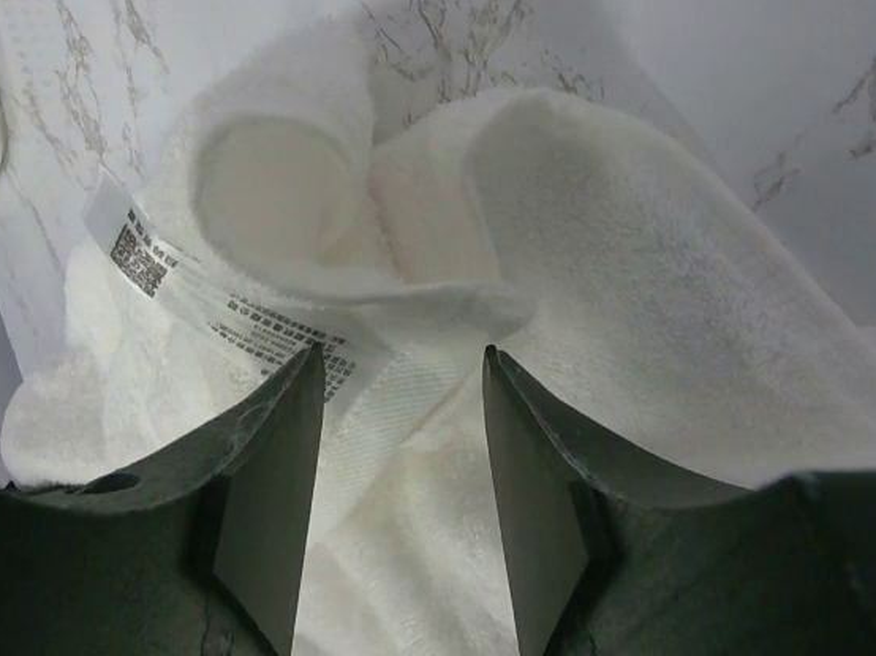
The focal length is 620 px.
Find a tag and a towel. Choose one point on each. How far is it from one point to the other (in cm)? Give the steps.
Tag: pixel (242, 328), depth ≈ 15.1 cm
Towel: pixel (533, 222), depth ≈ 16.4 cm
Gap in the image plane ≈ 7.9 cm
Depth gap = 16.4 − 15.1 = 1.3 cm
Distance = √(gap in the image plane² + depth gap²) = √(7.9² + 1.3²) = 8.0 cm
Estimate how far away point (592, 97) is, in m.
0.15
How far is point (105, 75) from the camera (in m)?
0.33
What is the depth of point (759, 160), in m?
0.12
